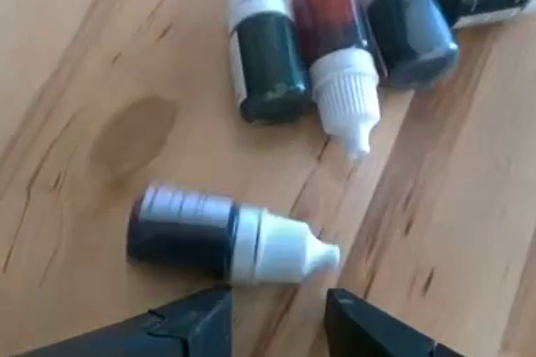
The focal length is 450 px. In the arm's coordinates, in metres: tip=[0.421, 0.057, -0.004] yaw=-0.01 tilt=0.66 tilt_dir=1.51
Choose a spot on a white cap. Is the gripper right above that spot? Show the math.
White cap: pixel (281, 249)
Where the gripper would land: (284, 303)
Error right in the picture ≈ -0.002 m
Error up in the picture ≈ 0.010 m
Picture right, in the arm's axes = (cos(yaw), sin(yaw)) = (cos(-0.01), sin(-0.01)) = (1.000, -0.010)
Picture up, in the arm's axes = (-sin(yaw), cos(yaw)) = (0.010, 1.000)
Move = error right × picture right + error up × picture up = -0.002 × (1.000, -0.010) + 0.010 × (0.010, 1.000) = (-0.002, 0.010) m
Goal = tip + move = (0.421, 0.057) + (-0.002, 0.010) = (0.419, 0.067) m
Distance to move = √((-0.002)² + 0.010²) = 0.010 m
Lined up (within 0.02 m)? 0.010 < 0.02, so yes
